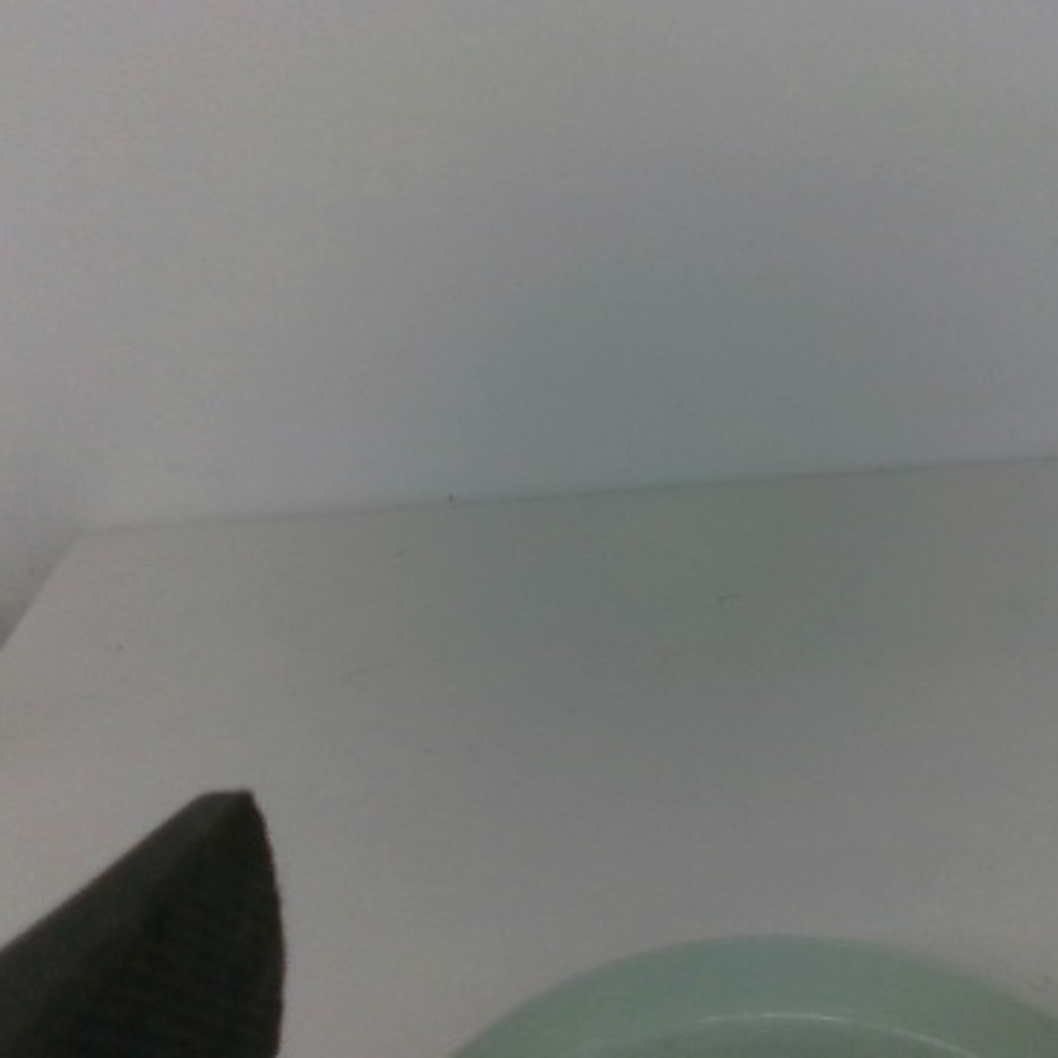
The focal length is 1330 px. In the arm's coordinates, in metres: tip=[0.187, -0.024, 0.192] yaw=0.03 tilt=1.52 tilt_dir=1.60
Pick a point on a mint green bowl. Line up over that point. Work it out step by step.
Mint green bowl: at (783, 1009)
Going straight down, the gripper lands: below the picture
Offset right in the picture ≈ 0.031 m
Offset up in the picture ≈ 0.169 m
Picture right, in the arm's axes = (cos(yaw), sin(yaw)) = (cos(0.03), sin(0.03)) = (1.000, 0.030)
Picture up, in the arm's axes = (-sin(yaw), cos(yaw)) = (-0.030, 1.000)
Move = offset right × picture right + offset up × picture up = 0.031 × (1.000, 0.030) + 0.169 × (-0.030, 1.000) = (0.026, 0.170) m
Goal = tip + move = (0.187, -0.024) + (0.026, 0.170) = (0.213, 0.146) m
Distance to move = √(0.026² + 0.170²) = 0.172 m
Lined up to begin with (within 0.02 m)? 0.172 ≥ 0.02, so no
